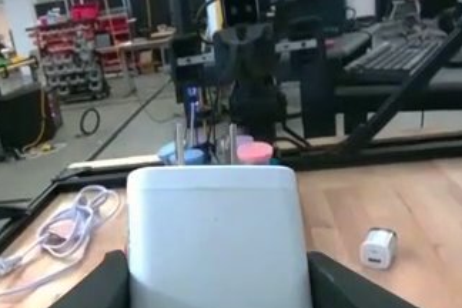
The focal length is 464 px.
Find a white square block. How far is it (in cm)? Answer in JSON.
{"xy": [220, 273], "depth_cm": 9.1}
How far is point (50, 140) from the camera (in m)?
4.602
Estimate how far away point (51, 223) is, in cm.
66.1
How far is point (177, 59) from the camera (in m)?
0.580
